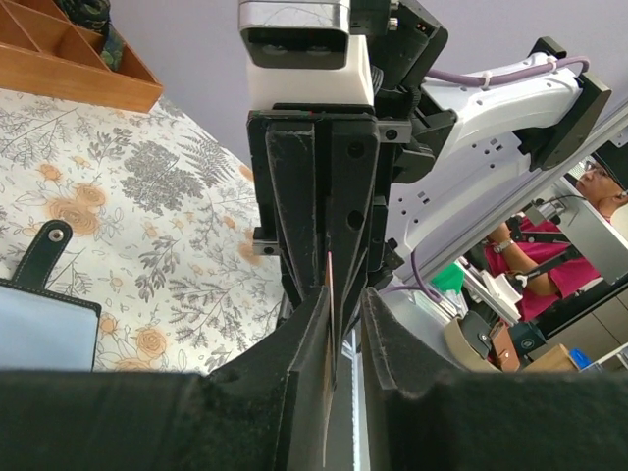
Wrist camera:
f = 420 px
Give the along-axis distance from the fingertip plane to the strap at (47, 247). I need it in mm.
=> Something like 119 mm.
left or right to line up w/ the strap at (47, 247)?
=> Left, no doubt.
